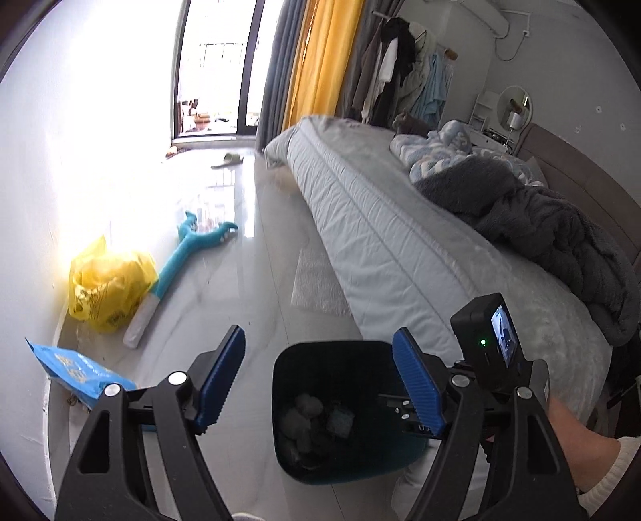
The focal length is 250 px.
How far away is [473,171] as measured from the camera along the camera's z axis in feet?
1.224

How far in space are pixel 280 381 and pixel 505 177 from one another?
1.894ft

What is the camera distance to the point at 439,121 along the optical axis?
1720 millimetres

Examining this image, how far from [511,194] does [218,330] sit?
0.818 m

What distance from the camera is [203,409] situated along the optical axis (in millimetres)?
65

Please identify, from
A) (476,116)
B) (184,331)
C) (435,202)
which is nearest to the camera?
(435,202)

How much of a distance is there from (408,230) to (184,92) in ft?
7.405

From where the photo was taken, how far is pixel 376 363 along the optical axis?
1.350ft

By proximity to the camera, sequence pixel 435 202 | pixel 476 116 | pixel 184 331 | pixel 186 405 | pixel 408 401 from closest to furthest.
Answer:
pixel 186 405
pixel 408 401
pixel 435 202
pixel 184 331
pixel 476 116

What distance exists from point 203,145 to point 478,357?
216.3 cm

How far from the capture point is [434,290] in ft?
1.141

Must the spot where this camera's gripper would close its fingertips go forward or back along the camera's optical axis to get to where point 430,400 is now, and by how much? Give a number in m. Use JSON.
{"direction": "back", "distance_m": 0.058}

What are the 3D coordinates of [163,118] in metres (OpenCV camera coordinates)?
(-1.154, -1.089, 1.306)

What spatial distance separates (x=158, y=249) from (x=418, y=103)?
7.045 ft

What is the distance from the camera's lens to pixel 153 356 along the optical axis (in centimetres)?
53.1

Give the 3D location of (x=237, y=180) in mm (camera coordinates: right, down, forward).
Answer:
(-476, -502, 1326)

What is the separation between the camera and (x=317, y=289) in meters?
0.829

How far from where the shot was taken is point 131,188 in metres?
0.965

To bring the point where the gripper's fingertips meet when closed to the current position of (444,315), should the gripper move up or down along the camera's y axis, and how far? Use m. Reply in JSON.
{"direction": "down", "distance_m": 0.037}

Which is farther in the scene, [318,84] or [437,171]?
[318,84]

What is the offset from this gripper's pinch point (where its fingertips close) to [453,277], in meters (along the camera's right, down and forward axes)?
(0.200, -0.018, 0.198)

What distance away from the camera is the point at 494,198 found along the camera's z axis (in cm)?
38.1

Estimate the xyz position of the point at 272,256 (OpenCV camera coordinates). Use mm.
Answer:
(-176, -37, 914)

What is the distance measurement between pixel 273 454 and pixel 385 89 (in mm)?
2072

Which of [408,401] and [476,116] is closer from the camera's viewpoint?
[408,401]

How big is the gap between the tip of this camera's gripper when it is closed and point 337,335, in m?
0.608

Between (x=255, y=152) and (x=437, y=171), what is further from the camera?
(x=255, y=152)
